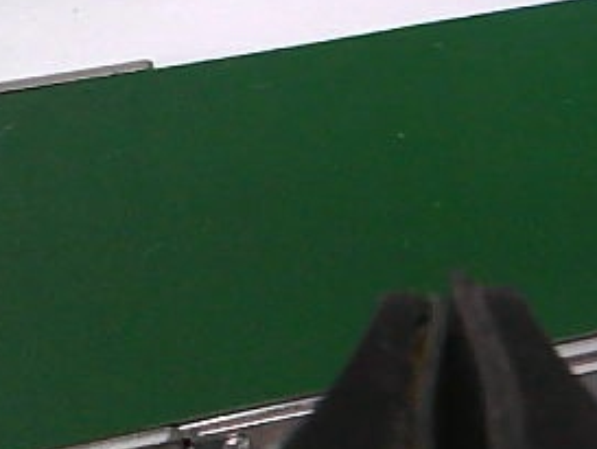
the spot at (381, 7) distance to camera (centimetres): 52.5
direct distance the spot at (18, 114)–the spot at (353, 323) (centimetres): 15.5
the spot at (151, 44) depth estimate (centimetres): 52.4
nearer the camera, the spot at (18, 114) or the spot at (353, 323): spot at (353, 323)
